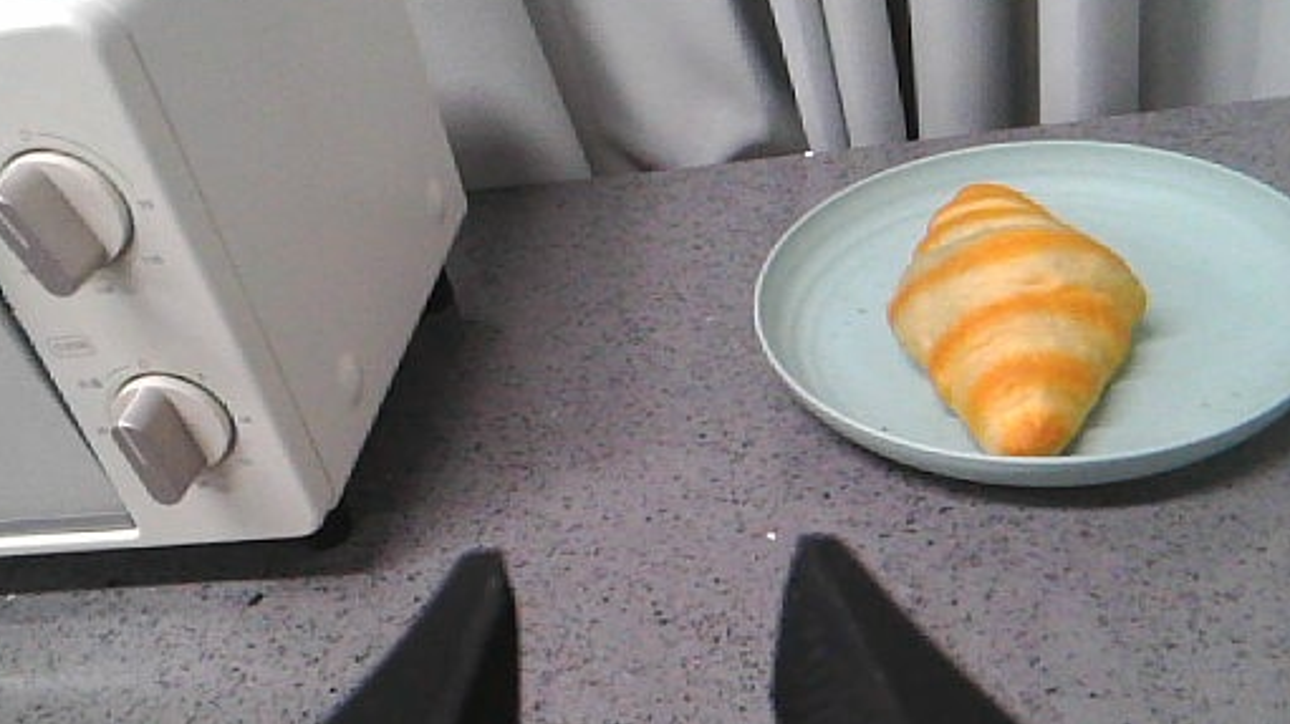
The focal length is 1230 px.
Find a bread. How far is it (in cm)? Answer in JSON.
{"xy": [1018, 311], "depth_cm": 40.5}
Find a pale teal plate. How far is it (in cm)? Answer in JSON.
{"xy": [1248, 281], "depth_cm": 45.0}
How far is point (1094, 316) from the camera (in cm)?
40.8
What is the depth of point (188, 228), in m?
0.342
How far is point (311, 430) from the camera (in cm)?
39.5
